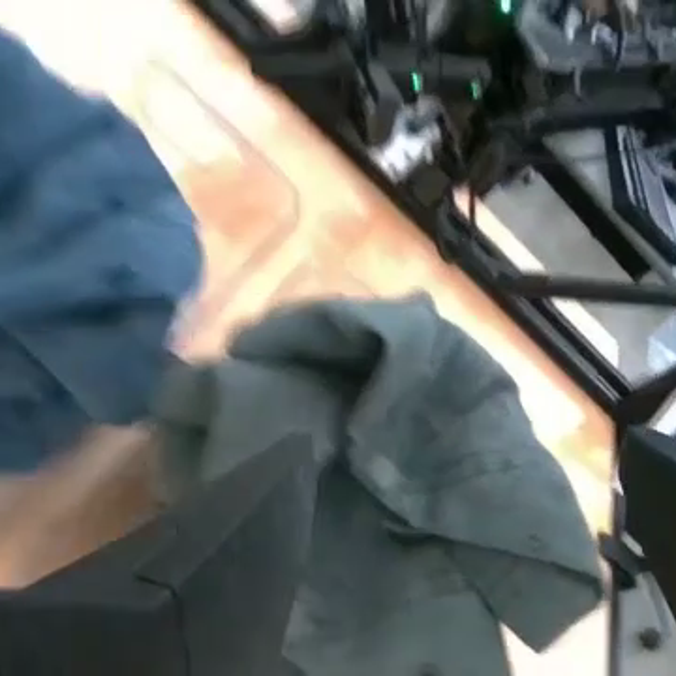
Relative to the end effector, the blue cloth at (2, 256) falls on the left.
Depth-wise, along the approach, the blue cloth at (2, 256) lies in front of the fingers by 12 centimeters.
